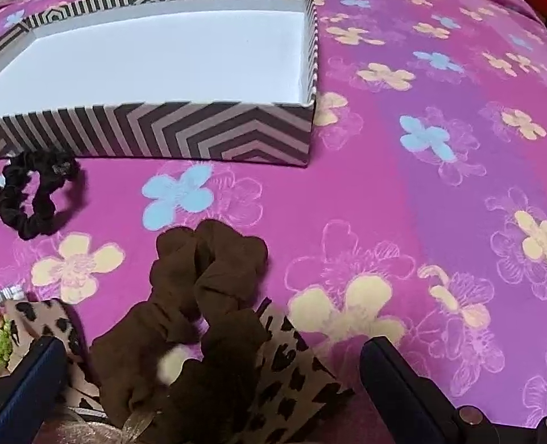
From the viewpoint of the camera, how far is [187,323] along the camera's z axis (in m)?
0.109

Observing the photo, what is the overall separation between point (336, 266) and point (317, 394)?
5.4cm

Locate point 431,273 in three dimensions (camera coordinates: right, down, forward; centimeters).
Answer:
(6.9, 2.1, 13.9)

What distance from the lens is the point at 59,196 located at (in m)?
0.163

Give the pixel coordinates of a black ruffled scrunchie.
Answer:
[34, 196]

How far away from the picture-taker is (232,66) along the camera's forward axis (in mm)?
234

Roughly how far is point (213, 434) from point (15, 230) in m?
0.147

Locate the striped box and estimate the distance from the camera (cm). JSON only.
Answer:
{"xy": [114, 133], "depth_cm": 16.1}

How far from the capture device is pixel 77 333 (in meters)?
0.117

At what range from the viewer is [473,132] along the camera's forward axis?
200 mm

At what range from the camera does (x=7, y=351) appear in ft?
0.344

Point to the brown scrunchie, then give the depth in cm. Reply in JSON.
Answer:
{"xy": [199, 309], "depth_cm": 11.6}

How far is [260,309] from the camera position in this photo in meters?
0.122

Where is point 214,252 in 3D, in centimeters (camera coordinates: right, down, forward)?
(-2.1, 1.1, 12.5)

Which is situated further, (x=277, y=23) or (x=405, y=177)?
(x=277, y=23)

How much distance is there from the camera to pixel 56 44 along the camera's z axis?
291 mm

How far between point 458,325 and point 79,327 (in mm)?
154

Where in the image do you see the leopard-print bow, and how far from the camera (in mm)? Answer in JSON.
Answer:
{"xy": [290, 377], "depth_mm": 110}

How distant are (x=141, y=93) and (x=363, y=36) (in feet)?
0.659

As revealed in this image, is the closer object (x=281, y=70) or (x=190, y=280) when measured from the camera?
(x=190, y=280)

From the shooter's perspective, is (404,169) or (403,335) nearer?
(403,335)
